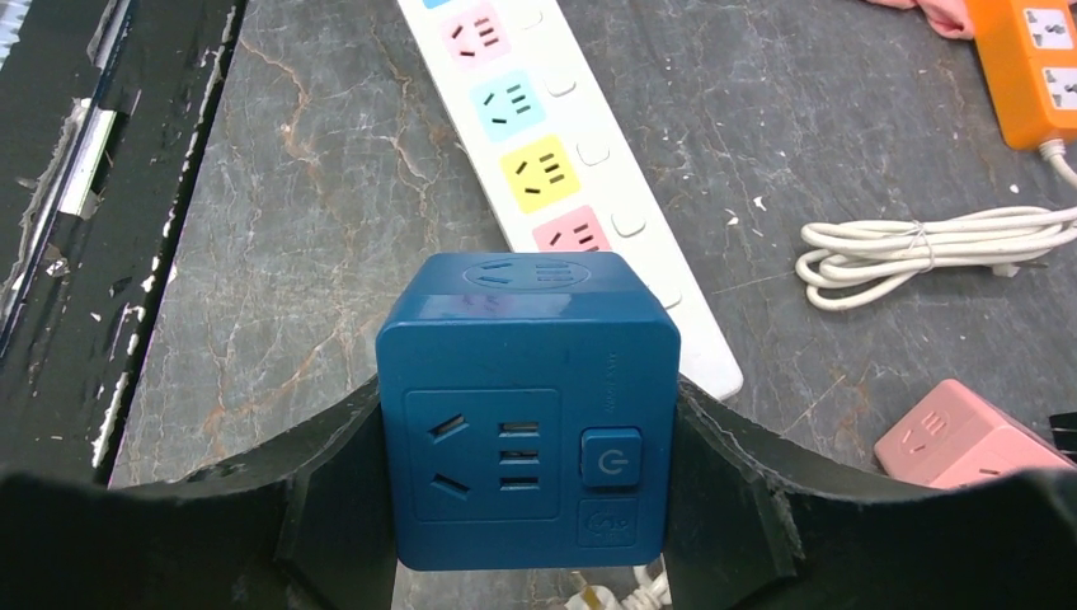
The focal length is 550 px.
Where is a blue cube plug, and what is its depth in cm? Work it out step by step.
Location: (528, 339)
Opposite edges: (384, 413), (673, 406)
Span in pixels = sqrt((673 - 384)^2 + (413 - 406)^2) = 289 px
Actual span ≈ 5.7 cm
Distance from the camera = focal length * actual span / span in pixels = 550 * 5.7 / 289 = 10.8 cm
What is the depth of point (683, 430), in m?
0.105
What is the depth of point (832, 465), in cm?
7.7
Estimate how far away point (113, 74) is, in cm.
33.0
